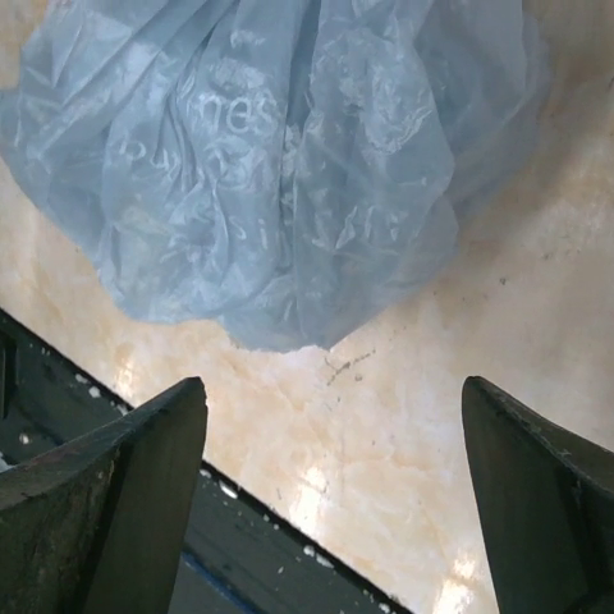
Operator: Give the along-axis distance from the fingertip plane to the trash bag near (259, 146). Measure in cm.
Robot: About 5.2 cm
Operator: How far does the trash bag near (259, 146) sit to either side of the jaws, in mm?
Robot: Left 20 mm
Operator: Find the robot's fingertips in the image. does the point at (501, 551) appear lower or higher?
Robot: Lower
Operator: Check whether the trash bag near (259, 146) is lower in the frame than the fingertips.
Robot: No
